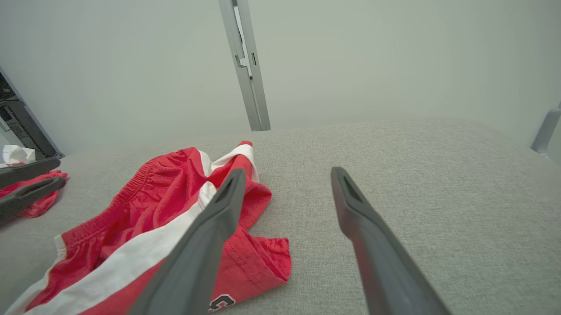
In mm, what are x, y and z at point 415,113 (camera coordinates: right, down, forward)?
(436, -137, 698)

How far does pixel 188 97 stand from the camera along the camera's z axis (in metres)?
0.770

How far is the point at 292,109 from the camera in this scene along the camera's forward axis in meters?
0.744

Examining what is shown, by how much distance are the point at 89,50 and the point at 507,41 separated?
4.260 ft

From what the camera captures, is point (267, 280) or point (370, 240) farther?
point (267, 280)

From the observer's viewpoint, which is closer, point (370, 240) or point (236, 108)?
point (370, 240)

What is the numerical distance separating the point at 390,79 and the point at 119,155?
29.62 inches

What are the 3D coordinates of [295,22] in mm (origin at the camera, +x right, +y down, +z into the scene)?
(41, -379, 611)

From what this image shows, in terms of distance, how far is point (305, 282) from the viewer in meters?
0.188

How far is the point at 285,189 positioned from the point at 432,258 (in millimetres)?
167

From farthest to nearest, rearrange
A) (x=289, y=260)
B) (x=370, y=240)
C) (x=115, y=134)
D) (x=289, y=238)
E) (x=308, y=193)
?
(x=115, y=134)
(x=308, y=193)
(x=289, y=238)
(x=289, y=260)
(x=370, y=240)

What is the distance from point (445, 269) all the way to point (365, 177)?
0.130 m

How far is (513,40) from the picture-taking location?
1.840ft

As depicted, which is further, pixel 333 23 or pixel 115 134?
pixel 115 134

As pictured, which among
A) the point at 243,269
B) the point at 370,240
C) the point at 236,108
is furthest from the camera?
the point at 236,108

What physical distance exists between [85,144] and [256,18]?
3.051 feet

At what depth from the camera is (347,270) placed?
0.190m

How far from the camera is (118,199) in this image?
0.842ft

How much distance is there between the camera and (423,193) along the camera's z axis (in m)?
0.250

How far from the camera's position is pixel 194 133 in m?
0.841

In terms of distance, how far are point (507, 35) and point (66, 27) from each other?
1.351 meters

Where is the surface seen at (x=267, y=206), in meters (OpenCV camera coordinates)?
(-0.016, 0.062, 0.265)

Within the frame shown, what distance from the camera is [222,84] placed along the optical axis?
0.730 m
